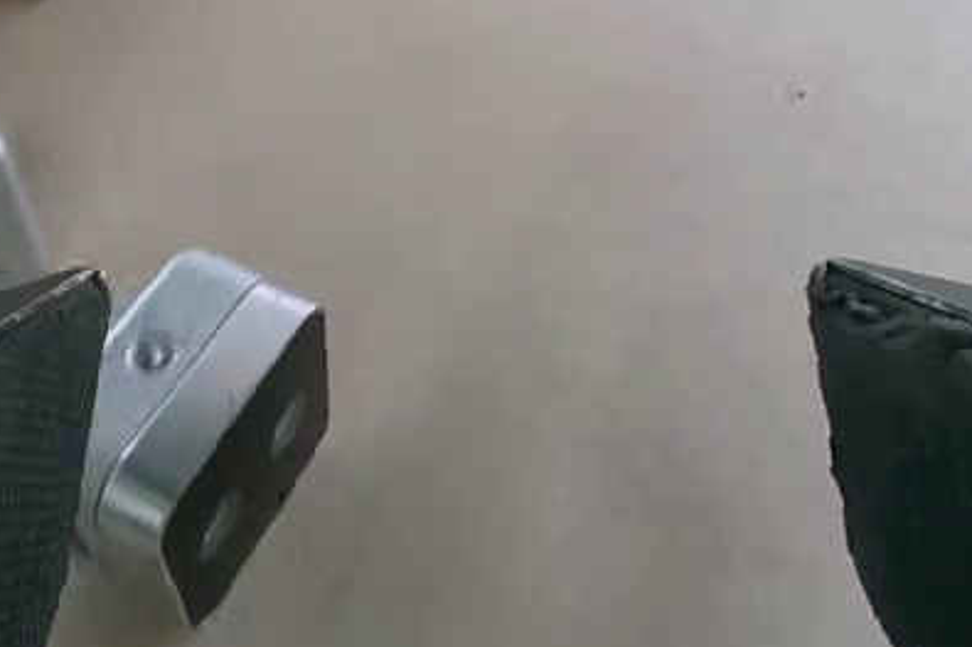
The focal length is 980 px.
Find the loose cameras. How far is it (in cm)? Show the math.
Position in the image: (203, 429)
Opposite edges: (108, 567), (274, 285)
Span in pixels = sqrt((274 - 108)**2 + (567 - 285)**2) = 327 px
Physical span ~ 4.3 cm
Depth = focal length * physical span / span in pixels = 980 * 4.3 / 327 = 12.9 cm
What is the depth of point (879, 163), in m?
0.20
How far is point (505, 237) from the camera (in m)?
0.19
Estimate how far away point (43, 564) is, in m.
0.08
